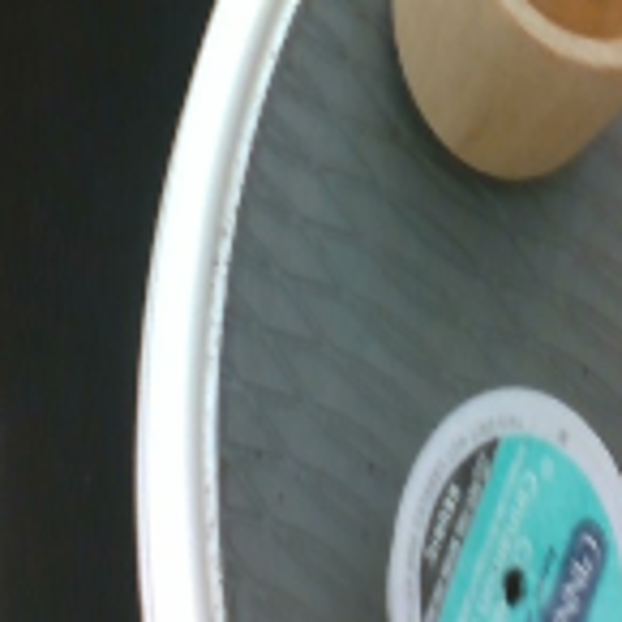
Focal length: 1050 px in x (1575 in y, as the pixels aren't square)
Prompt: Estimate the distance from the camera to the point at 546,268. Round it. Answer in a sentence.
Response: The estimated depth of the point at 546,268 from the camera is 26 centimeters.

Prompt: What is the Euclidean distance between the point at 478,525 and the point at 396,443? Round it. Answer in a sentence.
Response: Measured point to point, the point at 478,525 and the point at 396,443 are 4 centimeters apart.

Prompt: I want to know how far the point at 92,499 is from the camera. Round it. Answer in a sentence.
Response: From the look of it, the point at 92,499 is 41 centimeters from the camera.

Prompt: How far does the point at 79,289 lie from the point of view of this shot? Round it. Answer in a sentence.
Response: Measured from the camera, the point at 79,289 is 43 centimeters away.

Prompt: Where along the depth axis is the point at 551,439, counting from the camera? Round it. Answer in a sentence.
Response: From the lens, the point at 551,439 is about 21 centimeters away.

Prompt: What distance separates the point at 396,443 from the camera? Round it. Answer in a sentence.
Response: The distance between the lens and the point at 396,443 is 25 centimeters.

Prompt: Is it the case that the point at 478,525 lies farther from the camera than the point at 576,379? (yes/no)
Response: no

